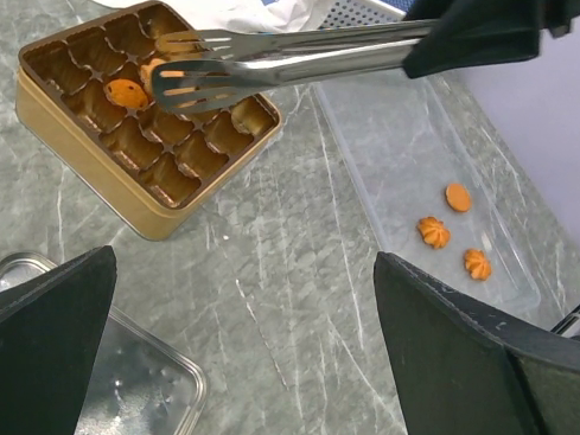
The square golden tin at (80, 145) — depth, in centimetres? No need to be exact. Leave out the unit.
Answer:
36
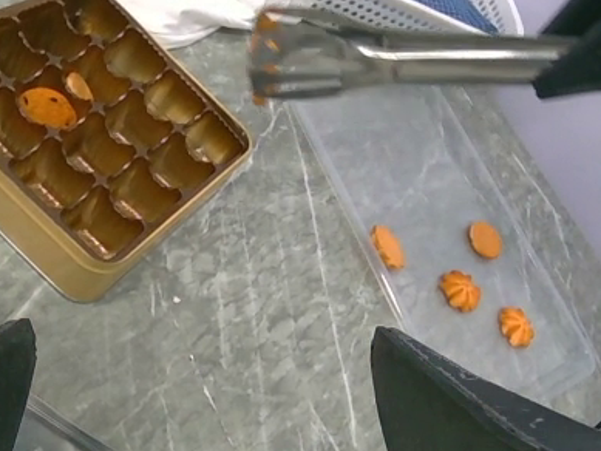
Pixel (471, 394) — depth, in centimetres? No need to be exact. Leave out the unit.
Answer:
10
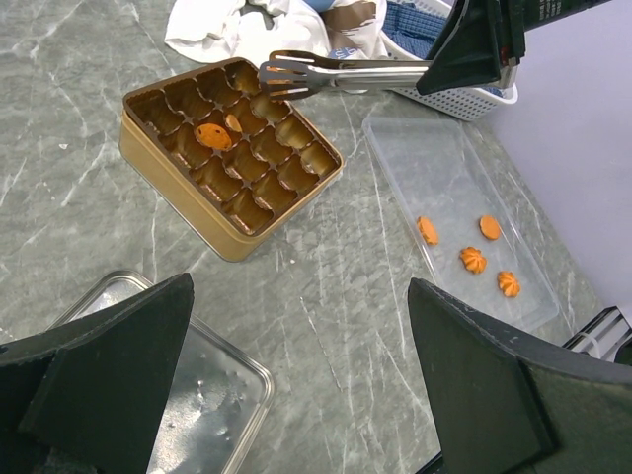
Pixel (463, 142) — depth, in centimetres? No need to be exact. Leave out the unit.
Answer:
73
